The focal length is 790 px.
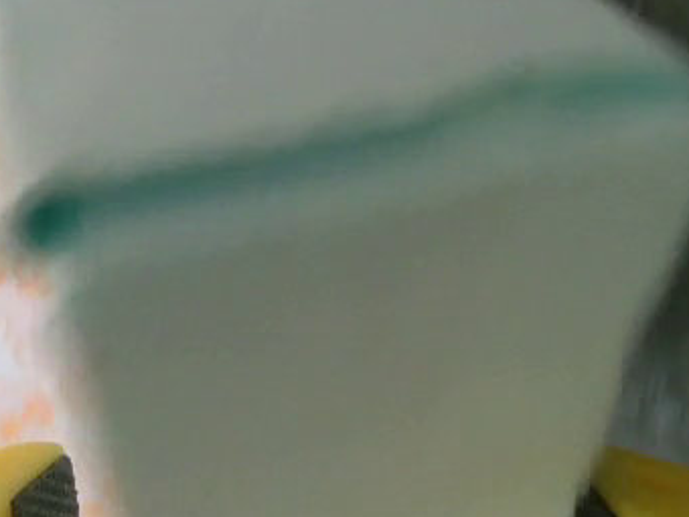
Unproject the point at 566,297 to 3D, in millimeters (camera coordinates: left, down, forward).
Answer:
(-17, 3, 64)

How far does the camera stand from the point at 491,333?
0.063 metres

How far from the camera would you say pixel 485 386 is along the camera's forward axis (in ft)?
0.221

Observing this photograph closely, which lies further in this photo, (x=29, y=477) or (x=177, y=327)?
(x=29, y=477)

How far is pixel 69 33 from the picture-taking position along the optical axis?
5.5 cm

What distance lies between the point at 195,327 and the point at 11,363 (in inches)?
8.58

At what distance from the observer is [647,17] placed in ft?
0.281

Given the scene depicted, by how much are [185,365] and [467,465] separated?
0.031 metres

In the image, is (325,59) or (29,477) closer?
(325,59)

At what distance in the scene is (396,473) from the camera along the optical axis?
0.071 m

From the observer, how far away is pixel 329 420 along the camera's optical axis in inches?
2.51

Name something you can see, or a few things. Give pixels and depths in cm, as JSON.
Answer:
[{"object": "box", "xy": [317, 207], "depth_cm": 5.1}]

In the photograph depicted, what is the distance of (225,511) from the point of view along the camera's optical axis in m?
0.067

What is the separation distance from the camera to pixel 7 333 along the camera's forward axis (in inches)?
9.54

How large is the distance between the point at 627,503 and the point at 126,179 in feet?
0.188

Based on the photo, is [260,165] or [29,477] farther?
[29,477]

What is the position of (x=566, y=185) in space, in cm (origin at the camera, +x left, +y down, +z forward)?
(-1.6, -0.5, 5.6)
